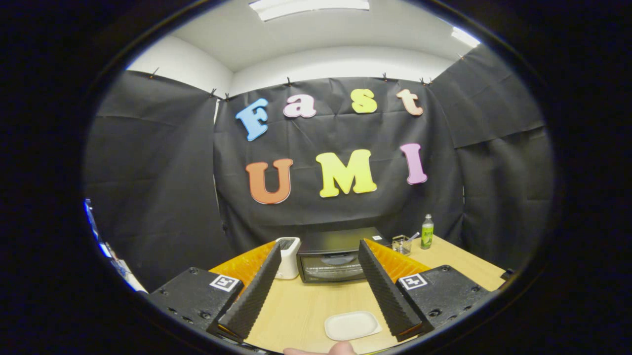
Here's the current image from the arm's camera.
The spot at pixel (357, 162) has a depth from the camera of 38.4 inches.
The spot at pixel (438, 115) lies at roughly 37.8 inches from the camera.
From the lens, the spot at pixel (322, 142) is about 39.4 inches away.
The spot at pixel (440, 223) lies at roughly 34.3 inches from the camera.
